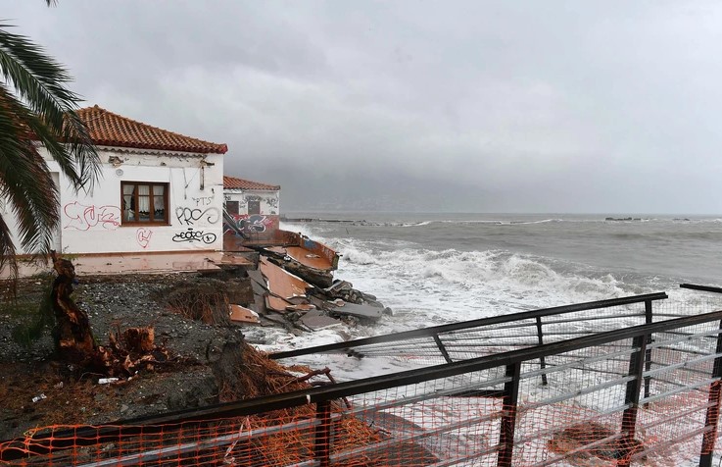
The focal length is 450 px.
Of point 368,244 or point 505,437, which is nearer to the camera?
point 505,437

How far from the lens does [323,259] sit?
22281mm

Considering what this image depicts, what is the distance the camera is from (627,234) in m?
51.7

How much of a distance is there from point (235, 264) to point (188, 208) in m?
3.69

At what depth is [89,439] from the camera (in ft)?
5.46

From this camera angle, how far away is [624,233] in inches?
2183

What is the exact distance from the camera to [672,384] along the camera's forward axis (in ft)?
13.6

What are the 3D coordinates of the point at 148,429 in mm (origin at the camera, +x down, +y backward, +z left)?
(956, -2182, 1040)

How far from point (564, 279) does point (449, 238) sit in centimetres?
3108

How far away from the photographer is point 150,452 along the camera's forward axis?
1.79m

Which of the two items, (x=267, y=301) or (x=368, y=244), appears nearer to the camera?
(x=267, y=301)

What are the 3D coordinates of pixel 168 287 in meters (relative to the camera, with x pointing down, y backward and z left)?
(1.04, -8.54, 3.68)

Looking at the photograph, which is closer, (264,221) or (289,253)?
(289,253)

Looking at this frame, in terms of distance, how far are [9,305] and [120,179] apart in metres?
7.18

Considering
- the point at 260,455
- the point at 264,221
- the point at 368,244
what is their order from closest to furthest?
the point at 260,455 → the point at 264,221 → the point at 368,244

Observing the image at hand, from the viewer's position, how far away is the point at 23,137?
471 centimetres

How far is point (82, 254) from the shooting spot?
1229 cm

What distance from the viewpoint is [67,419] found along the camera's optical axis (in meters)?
3.82

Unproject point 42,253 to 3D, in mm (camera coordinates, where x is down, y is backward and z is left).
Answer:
(231, -5121, 3655)

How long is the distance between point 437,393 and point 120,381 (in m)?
3.58

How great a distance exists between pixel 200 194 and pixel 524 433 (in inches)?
498

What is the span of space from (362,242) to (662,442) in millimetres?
43122

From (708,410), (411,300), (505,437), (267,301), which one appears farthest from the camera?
(411,300)
